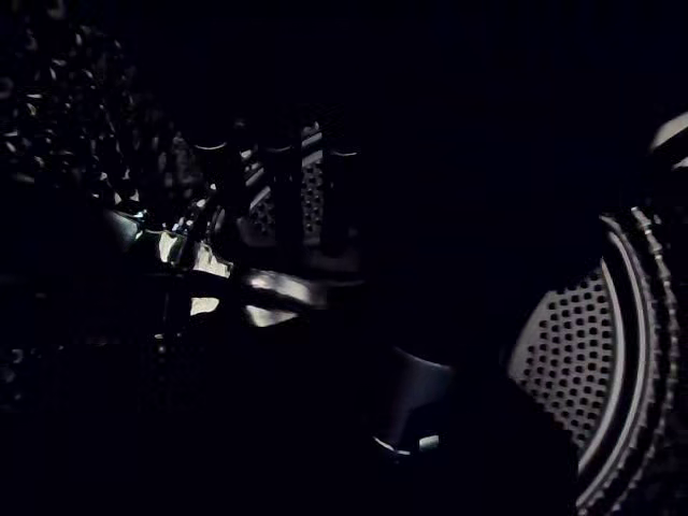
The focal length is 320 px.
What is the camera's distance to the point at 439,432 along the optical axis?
70 millimetres

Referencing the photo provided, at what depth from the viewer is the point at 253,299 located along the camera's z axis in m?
0.121

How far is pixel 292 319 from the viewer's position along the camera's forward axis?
117 millimetres

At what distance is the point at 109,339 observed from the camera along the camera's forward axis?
0.107m

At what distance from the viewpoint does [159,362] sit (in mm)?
79

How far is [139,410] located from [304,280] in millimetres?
62

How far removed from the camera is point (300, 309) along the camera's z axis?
11.6cm

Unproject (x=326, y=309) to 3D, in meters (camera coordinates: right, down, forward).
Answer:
(-0.009, 0.014, 0.113)

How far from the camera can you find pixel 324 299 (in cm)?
11.4

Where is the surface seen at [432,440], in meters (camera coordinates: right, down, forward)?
(0.017, 0.037, 0.070)

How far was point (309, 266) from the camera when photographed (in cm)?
11.6

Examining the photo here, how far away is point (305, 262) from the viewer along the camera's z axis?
0.117m

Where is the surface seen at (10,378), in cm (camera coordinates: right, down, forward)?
(-9.6, 3.1, 9.0)
